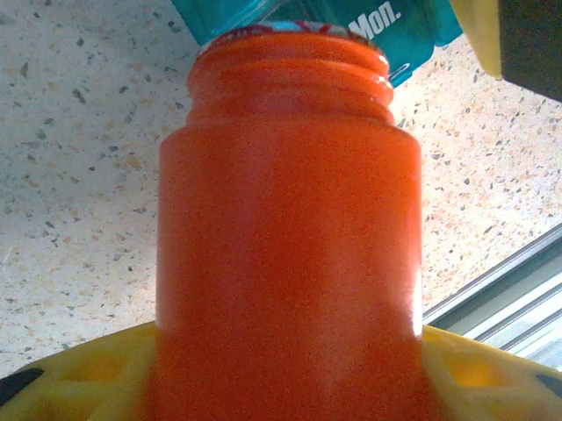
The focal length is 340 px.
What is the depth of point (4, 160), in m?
0.105
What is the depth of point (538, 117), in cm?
15.4
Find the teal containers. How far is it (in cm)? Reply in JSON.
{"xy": [413, 35], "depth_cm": 9.8}
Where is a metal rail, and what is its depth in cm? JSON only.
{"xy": [500, 299], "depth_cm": 21.9}
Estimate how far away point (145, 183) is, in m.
0.120
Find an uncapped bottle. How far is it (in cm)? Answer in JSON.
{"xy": [290, 246], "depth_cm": 5.2}
